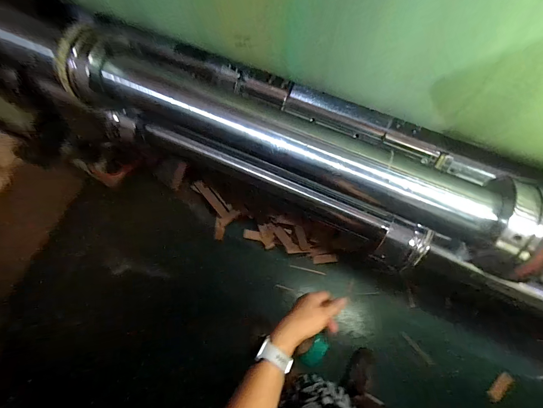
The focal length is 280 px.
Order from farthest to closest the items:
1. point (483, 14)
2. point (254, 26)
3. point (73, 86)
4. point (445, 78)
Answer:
1. point (73, 86)
2. point (254, 26)
3. point (445, 78)
4. point (483, 14)

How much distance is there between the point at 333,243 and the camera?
130.2cm

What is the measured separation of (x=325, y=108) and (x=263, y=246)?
856mm

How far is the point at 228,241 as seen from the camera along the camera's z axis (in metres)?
1.343

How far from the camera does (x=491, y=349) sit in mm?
1113

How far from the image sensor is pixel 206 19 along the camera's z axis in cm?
42.4

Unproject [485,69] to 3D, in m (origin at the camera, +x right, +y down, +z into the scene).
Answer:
(0.239, -0.150, 0.315)

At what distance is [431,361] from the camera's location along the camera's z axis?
116.1 centimetres

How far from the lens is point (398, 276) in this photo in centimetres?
124.7

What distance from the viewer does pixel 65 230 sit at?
2.906ft

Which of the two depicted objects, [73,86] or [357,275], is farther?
[357,275]

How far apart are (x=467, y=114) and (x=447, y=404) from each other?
48.40 inches

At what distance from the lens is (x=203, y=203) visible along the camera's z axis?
53.89 inches

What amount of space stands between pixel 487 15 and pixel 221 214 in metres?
1.186

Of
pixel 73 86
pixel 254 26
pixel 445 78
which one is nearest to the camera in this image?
pixel 445 78

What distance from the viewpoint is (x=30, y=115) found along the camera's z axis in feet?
3.031

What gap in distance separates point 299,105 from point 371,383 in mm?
1110

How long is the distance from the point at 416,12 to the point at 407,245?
0.344 metres

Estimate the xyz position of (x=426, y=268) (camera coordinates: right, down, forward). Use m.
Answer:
(0.668, 0.279, 1.223)

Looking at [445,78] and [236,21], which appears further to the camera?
[236,21]

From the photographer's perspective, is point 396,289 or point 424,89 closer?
point 424,89

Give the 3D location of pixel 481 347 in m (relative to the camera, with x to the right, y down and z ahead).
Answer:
(0.837, 0.572, 1.129)

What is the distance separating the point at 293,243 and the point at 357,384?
61.1 cm
